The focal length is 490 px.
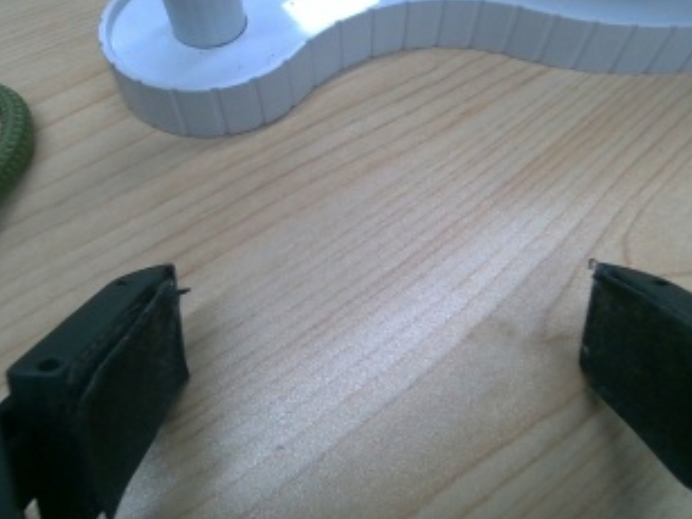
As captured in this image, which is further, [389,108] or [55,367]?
[389,108]

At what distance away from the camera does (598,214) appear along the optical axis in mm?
118

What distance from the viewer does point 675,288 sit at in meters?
0.075

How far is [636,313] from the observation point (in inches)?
2.94

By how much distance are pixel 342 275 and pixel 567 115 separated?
0.256ft

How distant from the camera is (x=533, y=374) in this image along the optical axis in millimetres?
99

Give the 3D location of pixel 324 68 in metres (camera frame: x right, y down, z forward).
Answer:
(-0.006, -0.053, 0.134)

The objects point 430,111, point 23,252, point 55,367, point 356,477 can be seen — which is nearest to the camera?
point 55,367

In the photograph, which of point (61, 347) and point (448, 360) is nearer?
point (61, 347)

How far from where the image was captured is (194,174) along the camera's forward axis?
121 millimetres

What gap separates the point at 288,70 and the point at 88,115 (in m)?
0.057

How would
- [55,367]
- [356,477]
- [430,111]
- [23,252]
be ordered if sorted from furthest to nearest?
1. [430,111]
2. [23,252]
3. [356,477]
4. [55,367]

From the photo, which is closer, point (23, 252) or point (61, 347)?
point (61, 347)

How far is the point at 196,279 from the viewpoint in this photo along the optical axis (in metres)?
0.107

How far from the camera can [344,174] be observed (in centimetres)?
12.2

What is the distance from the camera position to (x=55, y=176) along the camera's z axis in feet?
0.394

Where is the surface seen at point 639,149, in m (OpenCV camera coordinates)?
(0.076, -0.029, 0.128)

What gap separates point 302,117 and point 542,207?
6.6cm

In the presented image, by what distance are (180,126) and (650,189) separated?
0.391 ft

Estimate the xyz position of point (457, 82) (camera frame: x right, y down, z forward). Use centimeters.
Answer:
(3.1, -5.0, 13.9)

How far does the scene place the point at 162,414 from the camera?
8.7 centimetres

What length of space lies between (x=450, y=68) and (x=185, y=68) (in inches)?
2.91

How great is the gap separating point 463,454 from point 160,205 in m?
0.087
